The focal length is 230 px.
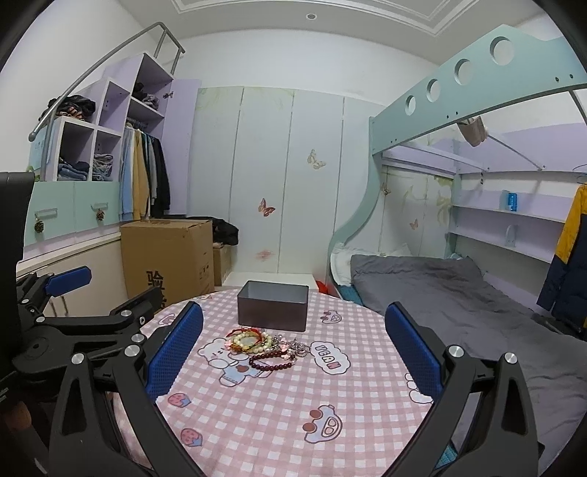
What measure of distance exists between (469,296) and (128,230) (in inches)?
72.19

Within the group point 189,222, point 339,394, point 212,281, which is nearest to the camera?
point 339,394

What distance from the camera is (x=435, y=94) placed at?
30.84 inches

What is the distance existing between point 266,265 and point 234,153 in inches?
34.45

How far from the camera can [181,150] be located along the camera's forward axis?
1.448 m

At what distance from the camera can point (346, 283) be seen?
4.641 feet

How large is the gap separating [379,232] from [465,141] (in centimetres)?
120.1

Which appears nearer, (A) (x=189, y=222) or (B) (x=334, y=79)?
(A) (x=189, y=222)

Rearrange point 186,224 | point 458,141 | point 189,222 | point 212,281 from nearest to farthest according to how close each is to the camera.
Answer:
point 186,224
point 189,222
point 212,281
point 458,141

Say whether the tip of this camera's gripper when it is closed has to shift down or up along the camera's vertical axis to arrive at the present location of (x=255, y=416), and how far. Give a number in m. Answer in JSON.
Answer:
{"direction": "down", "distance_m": 0.186}

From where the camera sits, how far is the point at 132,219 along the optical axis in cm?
106.0

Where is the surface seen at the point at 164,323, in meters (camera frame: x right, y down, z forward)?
(-0.268, 0.176, 0.397)

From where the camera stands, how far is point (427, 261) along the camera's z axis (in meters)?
1.396

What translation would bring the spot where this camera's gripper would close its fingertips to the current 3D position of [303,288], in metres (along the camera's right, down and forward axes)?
(0.024, 0.076, 0.380)

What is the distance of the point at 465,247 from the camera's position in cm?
158.0

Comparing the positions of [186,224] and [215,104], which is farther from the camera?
[215,104]

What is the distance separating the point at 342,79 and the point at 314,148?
69.2 cm

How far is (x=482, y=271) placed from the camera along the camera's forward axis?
4.304ft

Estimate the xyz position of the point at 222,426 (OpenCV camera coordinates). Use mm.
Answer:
(-84, 225, 194)

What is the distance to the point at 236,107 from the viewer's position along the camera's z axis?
1482mm

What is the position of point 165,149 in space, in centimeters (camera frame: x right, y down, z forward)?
(-94.8, -67.4, 140.7)

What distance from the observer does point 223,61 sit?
1.402 meters

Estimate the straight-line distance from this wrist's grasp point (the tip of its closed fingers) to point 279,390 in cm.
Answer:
22.8

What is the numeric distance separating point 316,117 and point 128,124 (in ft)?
4.371

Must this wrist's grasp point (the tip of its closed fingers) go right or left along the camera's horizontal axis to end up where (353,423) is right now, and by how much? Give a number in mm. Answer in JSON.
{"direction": "right", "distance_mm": 75}

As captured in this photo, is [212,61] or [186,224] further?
[212,61]

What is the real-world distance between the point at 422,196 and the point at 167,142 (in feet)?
6.790
